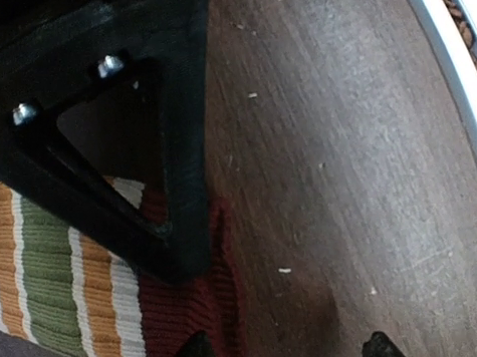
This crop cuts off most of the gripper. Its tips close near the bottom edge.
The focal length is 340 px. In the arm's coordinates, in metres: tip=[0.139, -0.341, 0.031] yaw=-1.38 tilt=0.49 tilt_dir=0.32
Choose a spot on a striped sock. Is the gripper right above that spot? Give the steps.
Striped sock: pixel (38, 282)
Where the gripper would land: (293, 320)
Offset right in the picture ~ -0.110 m
Offset up in the picture ~ 0.007 m
Picture right, in the arm's axes = (cos(yaw), sin(yaw)) = (cos(-1.38), sin(-1.38)) = (0.190, -0.982)
Picture up, in the arm's axes = (-sin(yaw), cos(yaw)) = (0.982, 0.190)
Move = offset right * picture right + offset up * picture up = -0.110 * (0.190, -0.982) + 0.007 * (0.982, 0.190) = (-0.014, 0.109) m
New position = tip + move = (0.139, -0.341) + (-0.014, 0.109) = (0.125, -0.232) m
Distance to move = sqrt((-0.014)**2 + 0.109**2) = 0.110 m
Lined up (within 0.02 m)? 0.110 >= 0.02, so no
